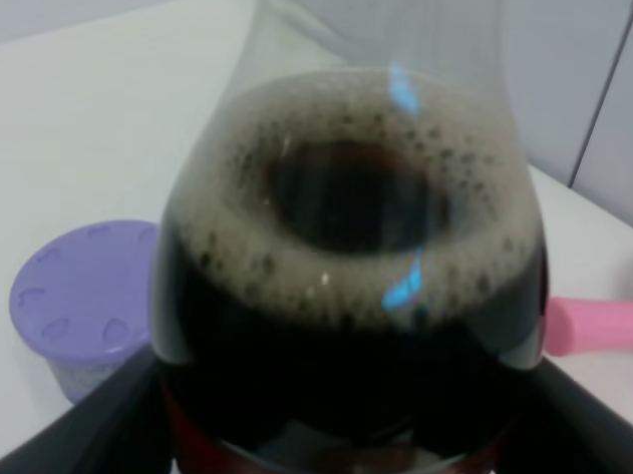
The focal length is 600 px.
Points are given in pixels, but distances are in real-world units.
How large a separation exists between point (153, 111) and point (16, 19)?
18.0 centimetres

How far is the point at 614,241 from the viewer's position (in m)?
0.38

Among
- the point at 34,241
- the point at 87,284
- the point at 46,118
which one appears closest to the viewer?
the point at 87,284

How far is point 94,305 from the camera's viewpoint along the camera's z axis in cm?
24.5

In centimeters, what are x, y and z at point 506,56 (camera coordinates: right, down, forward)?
(13.0, -12.3, 41.8)

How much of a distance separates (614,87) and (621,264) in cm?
10.4

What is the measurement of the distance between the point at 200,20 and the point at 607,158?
423 mm

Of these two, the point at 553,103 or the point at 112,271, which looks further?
the point at 553,103

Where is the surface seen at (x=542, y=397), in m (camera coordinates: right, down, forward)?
(0.041, 0.029, 0.110)

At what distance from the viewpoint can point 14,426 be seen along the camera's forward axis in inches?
3.35

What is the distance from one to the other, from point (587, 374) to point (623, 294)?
0.28 meters

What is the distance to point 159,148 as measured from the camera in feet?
1.46

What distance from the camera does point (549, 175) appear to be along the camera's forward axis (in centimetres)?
42.2

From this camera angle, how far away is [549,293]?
34.1 centimetres

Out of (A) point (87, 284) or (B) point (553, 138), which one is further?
(B) point (553, 138)

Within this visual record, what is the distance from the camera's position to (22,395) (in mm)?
284

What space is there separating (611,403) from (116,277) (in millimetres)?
208

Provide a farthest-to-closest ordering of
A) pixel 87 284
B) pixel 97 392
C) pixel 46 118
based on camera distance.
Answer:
pixel 46 118
pixel 87 284
pixel 97 392

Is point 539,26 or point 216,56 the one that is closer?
point 539,26

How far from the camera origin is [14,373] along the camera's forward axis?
29.3 cm

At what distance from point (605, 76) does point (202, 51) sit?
14.04 inches

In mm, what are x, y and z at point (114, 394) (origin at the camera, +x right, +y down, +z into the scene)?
(-36, 28, 108)

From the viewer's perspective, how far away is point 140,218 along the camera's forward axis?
15.16 inches
